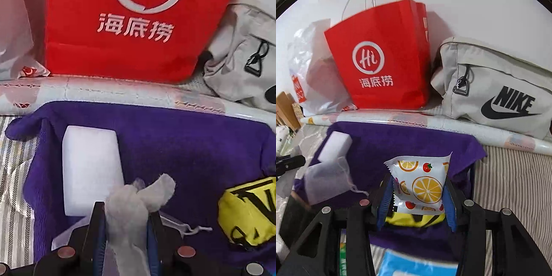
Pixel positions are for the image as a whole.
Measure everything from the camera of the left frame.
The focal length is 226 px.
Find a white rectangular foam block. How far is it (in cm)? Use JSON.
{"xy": [91, 164], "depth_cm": 19.6}
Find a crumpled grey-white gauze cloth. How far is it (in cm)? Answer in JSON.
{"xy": [136, 216], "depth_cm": 11.3}
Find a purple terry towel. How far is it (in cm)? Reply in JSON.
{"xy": [202, 146], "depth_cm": 28.3}
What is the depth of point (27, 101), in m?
0.226
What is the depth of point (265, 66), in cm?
30.0
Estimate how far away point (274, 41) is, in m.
0.278
